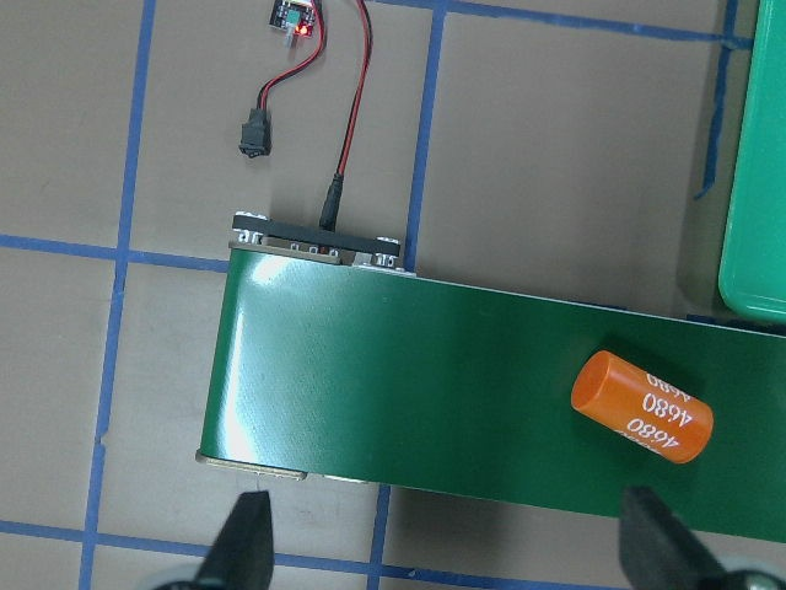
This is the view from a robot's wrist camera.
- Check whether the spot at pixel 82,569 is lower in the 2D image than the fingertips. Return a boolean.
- True.
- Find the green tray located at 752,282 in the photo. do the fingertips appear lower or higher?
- In the photo, the fingertips appear lower than the green tray located at 752,282.
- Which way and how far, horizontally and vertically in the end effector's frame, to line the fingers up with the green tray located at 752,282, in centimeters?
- It's 28.5cm to the right and 3.4cm up.
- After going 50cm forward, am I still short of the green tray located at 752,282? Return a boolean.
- false
